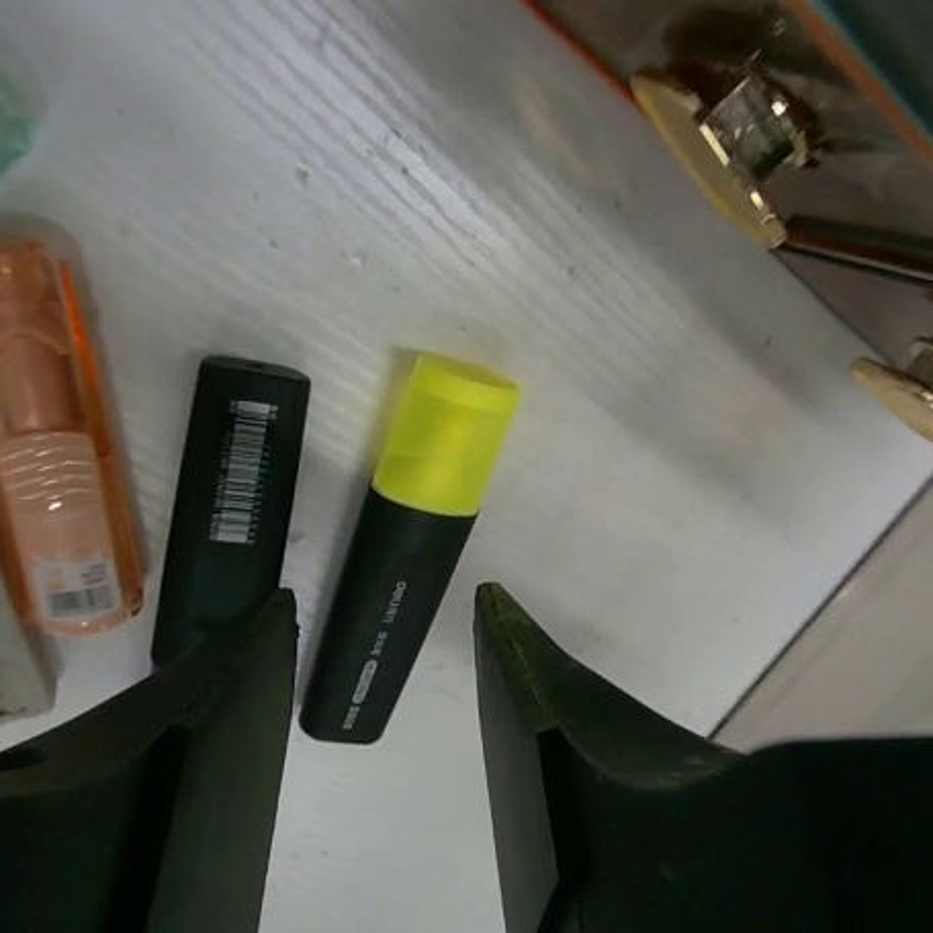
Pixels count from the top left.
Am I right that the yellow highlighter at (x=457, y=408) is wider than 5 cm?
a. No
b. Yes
a.
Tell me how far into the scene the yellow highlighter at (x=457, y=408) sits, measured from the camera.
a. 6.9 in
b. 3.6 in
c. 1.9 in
a.
